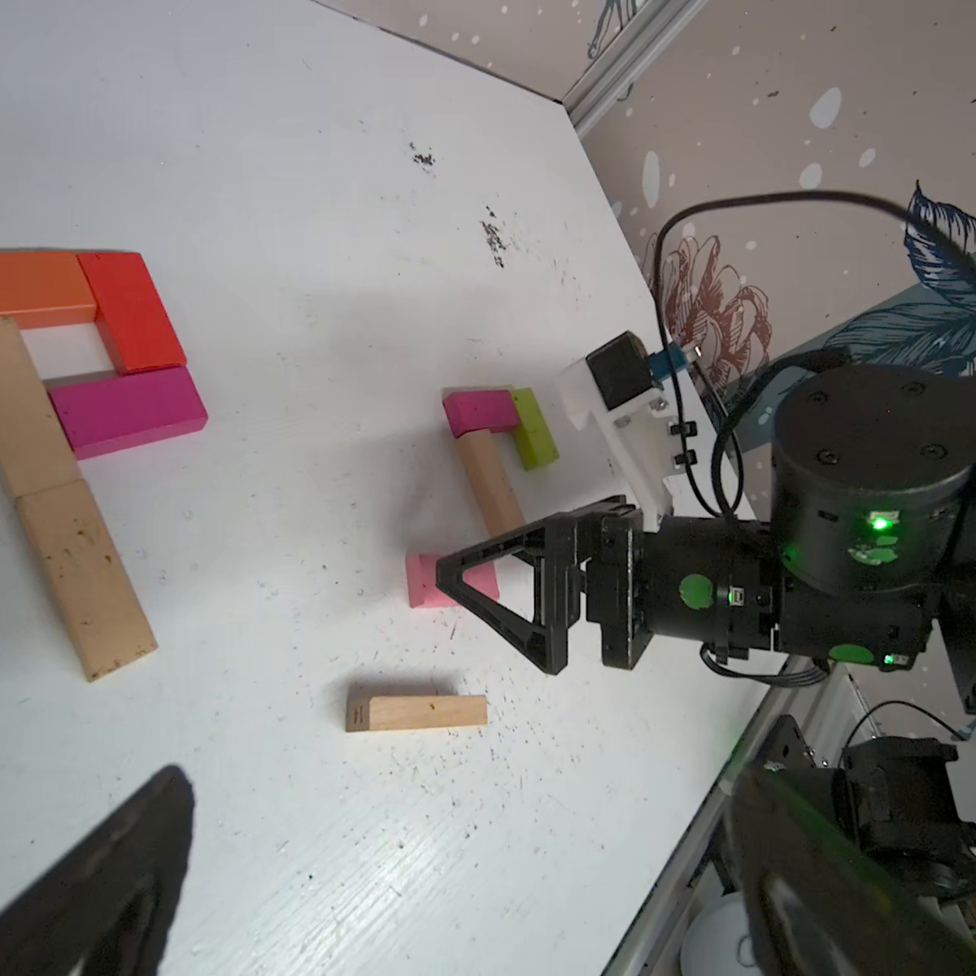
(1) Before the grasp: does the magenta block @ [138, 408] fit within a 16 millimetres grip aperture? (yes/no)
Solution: no
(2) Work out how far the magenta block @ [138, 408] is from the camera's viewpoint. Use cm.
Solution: roughly 26 centimetres
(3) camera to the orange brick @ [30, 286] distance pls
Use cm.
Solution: roughly 25 centimetres
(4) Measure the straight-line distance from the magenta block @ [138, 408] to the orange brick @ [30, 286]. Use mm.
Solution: roughly 66 millimetres
